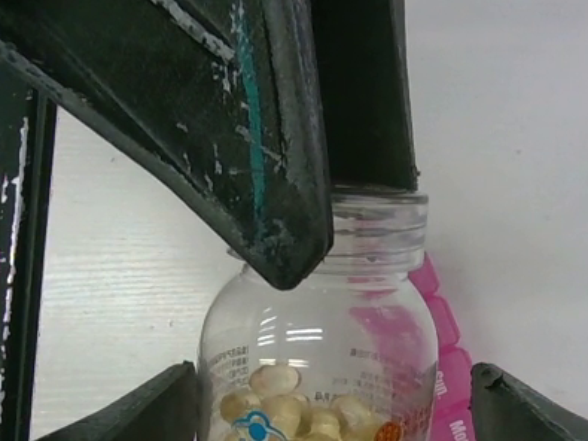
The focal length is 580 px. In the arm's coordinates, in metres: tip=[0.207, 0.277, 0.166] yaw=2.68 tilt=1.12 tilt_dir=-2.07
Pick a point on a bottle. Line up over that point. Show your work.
Bottle: at (319, 373)
Where the gripper would land: (333, 374)
Gap right in the picture ≈ -0.006 m
Gap up in the picture ≈ -0.005 m
Picture right, in the arm's axes = (cos(yaw), sin(yaw)) = (cos(2.68), sin(2.68)) = (-0.895, 0.445)
Picture up, in the arm's axes = (-sin(yaw), cos(yaw)) = (-0.445, -0.895)
Move = gap right · picture right + gap up · picture up = -0.006 · (-0.895, 0.445) + (-0.005) · (-0.445, -0.895) = (0.008, 0.002) m
New position = tip + move = (0.207, 0.277) + (0.008, 0.002) = (0.215, 0.279) m
Length of the move = √(0.008² + 0.002²) = 0.008 m
Already lined up (within 0.02 m)? 0.008 < 0.02, so yes
